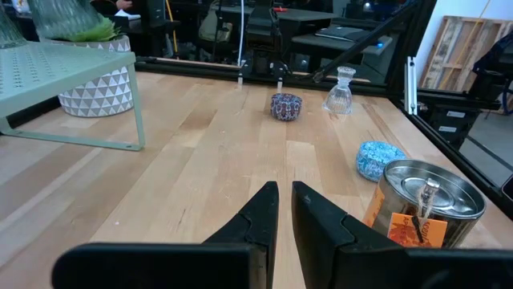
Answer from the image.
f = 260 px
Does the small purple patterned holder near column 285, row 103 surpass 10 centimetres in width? No
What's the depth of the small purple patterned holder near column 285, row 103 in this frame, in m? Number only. 0.507
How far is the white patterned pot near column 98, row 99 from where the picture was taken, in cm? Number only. 45.4
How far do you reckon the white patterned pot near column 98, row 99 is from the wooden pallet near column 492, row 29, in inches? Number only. 173.5
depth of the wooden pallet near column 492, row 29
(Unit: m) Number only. 3.186
